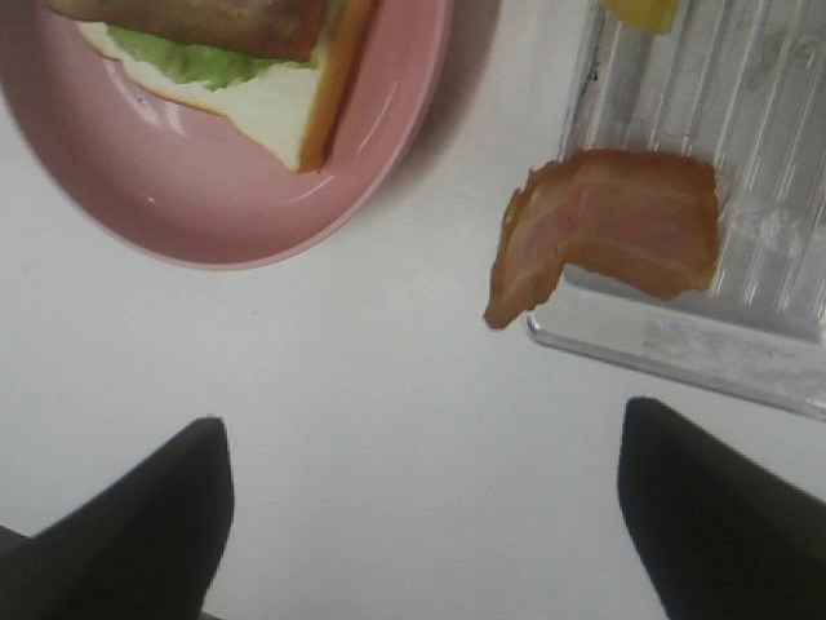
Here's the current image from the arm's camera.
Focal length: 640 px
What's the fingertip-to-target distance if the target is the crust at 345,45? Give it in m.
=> 0.171 meters
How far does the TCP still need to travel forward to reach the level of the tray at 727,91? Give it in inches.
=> 4.9 inches
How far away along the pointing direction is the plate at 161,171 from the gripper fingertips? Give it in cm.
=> 19.3 centimeters
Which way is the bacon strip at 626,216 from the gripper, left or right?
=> Right
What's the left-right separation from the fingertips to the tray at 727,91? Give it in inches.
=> Right 4.3 inches
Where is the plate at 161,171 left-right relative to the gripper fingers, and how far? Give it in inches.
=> Left 4.3 inches
